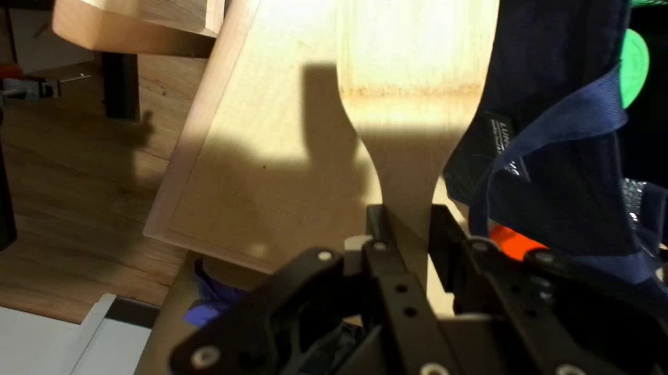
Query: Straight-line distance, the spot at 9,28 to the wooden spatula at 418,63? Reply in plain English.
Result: Around 77.2cm, point to point.
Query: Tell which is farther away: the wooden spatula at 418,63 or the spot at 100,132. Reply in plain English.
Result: The spot at 100,132 is more distant.
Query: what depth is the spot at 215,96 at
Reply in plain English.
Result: The camera is 39.4cm from the spot at 215,96.
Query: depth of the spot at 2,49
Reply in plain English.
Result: 62.4cm.
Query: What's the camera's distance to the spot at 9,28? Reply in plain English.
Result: It's roughly 62.6cm from the lens.
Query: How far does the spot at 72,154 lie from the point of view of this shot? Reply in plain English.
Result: 113.5cm from the camera.
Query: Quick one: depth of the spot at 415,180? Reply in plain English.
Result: That's 16.0cm.
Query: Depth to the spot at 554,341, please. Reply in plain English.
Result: It's about 7.7cm away.
